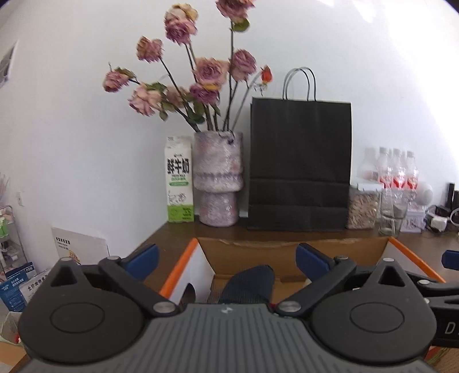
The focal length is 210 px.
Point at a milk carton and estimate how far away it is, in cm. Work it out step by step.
Location: (177, 150)
Endpoints: (177, 136), (180, 222)
Apparent span = √((180 − 177)² + (222 − 136)²) = 86 px
Physical span ≈ 23.6 cm
Depth = focal length × physical span / apparent span = 210 × 23.6 / 86 = 57.6 cm
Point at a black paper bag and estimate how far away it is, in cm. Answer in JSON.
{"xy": [300, 141], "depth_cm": 48.5}
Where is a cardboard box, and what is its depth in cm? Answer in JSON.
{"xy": [209, 262], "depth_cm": 32.3}
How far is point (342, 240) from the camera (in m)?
0.30
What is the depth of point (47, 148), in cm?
73.3
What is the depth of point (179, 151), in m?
0.55
